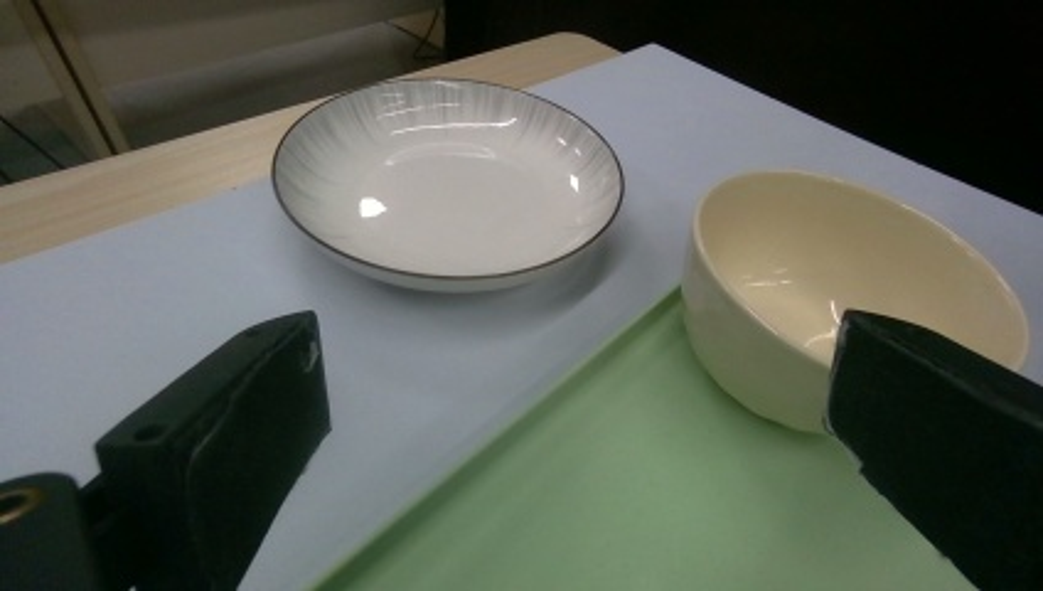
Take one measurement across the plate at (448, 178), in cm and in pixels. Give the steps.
Real size ~ 17.1 cm
Edge pixels: (274, 185), (623, 185)
Size in pixels = 623 - 274 = 349 px
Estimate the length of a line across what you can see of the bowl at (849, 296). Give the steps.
Real size ~ 11.7 cm
Edge pixels: (689, 332), (965, 243)
Size in pixels = sqrt((965 - 689)**2 + (332 - 243)**2) = 290 px
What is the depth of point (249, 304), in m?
0.235
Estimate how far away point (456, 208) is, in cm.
29.0
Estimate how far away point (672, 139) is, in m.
0.373
